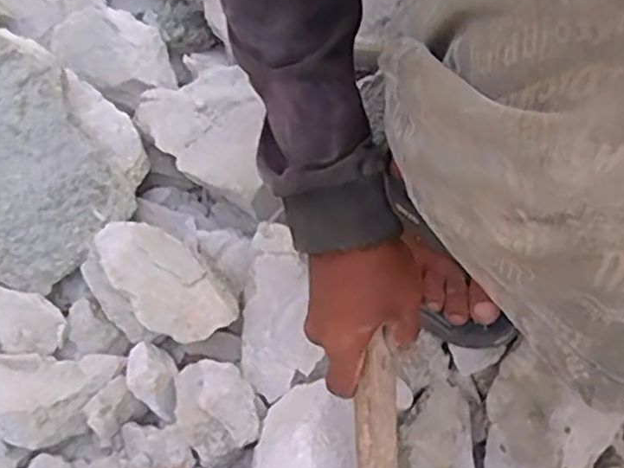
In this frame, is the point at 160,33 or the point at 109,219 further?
the point at 160,33

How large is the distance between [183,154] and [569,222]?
516mm

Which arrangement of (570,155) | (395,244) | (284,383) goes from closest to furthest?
(570,155), (395,244), (284,383)

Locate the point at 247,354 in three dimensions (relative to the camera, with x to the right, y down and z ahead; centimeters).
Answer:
(-5.7, 10.5, 61.1)

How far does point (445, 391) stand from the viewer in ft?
1.87

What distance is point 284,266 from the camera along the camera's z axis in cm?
58.8

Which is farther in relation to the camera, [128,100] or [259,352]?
[128,100]

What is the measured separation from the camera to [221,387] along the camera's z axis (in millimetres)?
576

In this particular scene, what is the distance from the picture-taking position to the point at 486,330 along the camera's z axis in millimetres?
558

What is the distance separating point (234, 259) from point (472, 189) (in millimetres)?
420

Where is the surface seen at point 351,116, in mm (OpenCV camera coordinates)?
(24, -70, 404)

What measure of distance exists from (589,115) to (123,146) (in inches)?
21.63

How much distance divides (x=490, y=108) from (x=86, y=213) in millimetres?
503

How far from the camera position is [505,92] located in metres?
0.22

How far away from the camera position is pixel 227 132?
671 millimetres

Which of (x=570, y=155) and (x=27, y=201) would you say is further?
(x=27, y=201)

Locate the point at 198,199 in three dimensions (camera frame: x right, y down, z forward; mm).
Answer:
(-124, -39, 754)

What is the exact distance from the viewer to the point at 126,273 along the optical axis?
1.987 ft

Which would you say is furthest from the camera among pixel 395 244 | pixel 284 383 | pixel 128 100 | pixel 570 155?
pixel 128 100

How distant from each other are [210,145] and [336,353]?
12.11 inches

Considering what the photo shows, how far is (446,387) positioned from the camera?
0.57 metres

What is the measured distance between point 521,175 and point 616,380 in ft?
0.26

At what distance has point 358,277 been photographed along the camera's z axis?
16.50 inches
